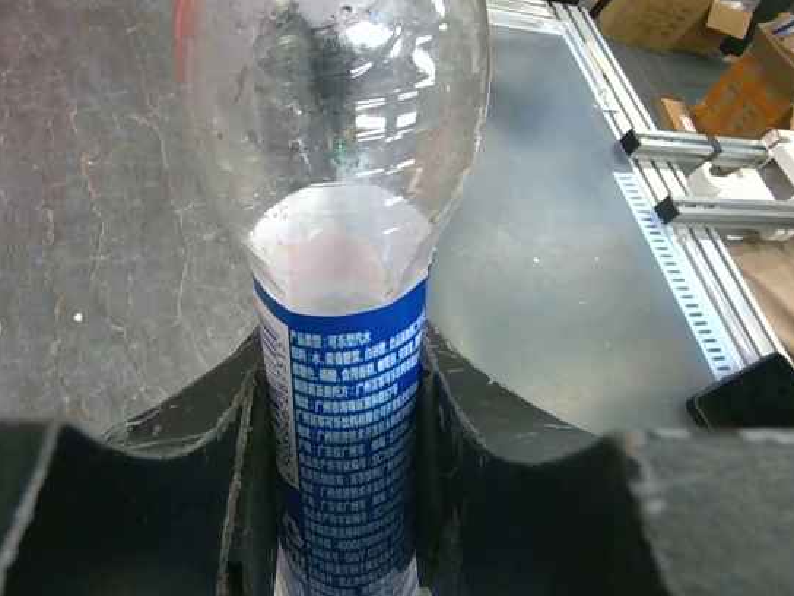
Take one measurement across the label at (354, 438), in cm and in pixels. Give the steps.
Actual size ≈ 1.7 cm
Edges: (276, 440), (413, 437)
Apparent size = √((413 - 276)² + (440 - 437)²) = 137 px
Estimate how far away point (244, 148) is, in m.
0.09
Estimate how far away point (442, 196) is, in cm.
9.4
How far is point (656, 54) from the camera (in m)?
2.65
